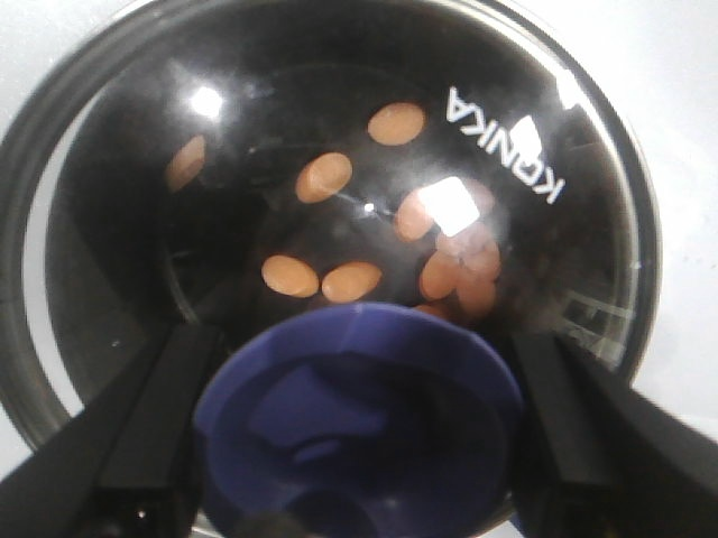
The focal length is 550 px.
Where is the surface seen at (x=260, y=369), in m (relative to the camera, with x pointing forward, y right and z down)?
(0.082, -0.015, 0.019)

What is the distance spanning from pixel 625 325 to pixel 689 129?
0.517 ft

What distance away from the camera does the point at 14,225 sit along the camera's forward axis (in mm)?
123

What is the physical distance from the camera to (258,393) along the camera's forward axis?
0.273ft

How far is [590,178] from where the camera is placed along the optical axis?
5.44 inches

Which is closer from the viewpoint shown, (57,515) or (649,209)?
(57,515)

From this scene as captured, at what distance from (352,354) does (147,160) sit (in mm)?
94

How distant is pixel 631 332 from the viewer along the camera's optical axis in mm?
151

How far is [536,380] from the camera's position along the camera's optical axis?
93 millimetres

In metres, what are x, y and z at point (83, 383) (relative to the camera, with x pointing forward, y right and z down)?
(0.142, -0.070, 0.036)

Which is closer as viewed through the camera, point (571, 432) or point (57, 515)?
point (57, 515)

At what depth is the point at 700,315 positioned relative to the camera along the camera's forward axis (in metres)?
0.277

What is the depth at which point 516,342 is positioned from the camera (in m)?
0.099

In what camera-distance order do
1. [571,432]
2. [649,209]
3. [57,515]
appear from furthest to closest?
[649,209] → [571,432] → [57,515]

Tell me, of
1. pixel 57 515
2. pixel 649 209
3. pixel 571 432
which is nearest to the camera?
pixel 57 515

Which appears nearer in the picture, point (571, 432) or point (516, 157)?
point (571, 432)

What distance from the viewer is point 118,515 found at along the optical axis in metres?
0.070

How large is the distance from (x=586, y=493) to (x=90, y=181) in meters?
0.125

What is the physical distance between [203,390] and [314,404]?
0.017 m

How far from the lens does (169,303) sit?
19.6cm

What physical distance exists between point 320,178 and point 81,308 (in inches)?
2.90

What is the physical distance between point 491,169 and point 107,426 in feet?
0.360

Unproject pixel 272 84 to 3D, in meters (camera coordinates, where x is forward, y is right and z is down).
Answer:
(0.142, -0.023, -0.041)
